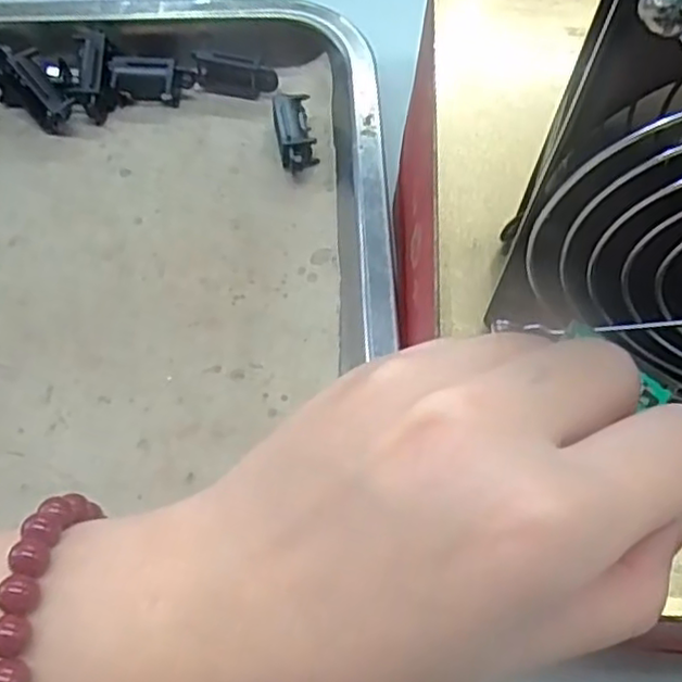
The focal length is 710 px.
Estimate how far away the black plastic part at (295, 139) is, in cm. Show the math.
Edges: (281, 92), (294, 176)
Real size ≈ 3.5 cm
Size in pixels = √((294 - 281)² + (176 - 92)²) = 85 px
Distance = focal length × real size / size in pixels = 710 × 3.5 / 85 = 29.2 cm
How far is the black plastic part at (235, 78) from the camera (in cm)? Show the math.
Edges: (196, 69), (278, 83)
Real size ≈ 3.6 cm
Size in pixels = √((278 - 196)² + (83 - 69)²) = 83 px
Distance = focal length × real size / size in pixels = 710 × 3.6 / 83 = 30.8 cm
